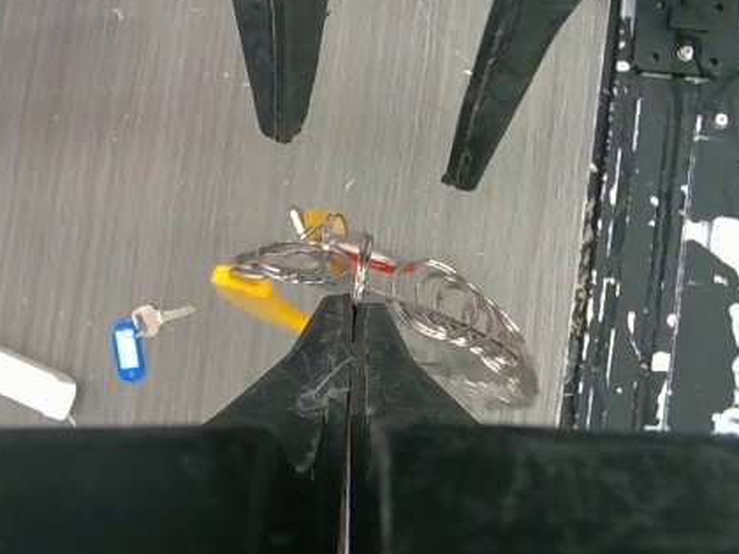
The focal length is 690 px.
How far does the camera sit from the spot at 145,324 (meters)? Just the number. 0.550
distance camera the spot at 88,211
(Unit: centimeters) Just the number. 56.0
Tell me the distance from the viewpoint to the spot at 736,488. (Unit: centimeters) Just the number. 3.4
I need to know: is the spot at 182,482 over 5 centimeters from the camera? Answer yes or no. no
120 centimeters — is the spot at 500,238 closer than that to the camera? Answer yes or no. yes
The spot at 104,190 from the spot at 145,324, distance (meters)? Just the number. 0.115
